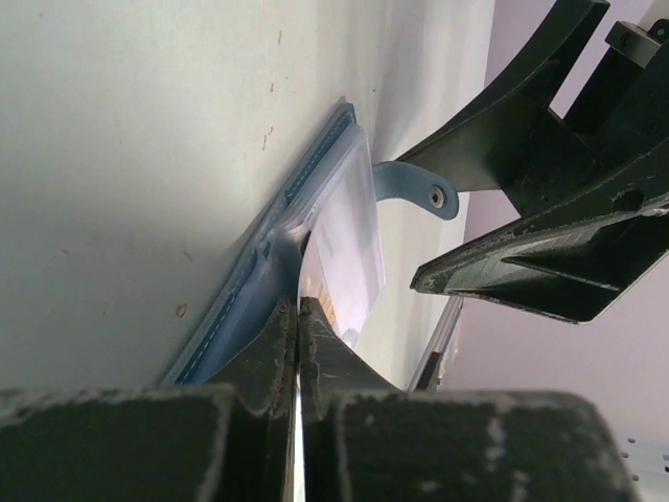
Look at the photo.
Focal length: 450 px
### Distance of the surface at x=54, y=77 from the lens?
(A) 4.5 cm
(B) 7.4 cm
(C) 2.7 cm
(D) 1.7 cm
(B)

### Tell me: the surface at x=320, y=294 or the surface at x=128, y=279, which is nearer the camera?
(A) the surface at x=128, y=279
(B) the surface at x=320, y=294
(A)

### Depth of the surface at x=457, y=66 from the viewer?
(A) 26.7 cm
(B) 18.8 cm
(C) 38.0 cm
(C)

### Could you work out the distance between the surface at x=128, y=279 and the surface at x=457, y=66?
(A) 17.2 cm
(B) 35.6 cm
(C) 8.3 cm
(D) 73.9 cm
(B)

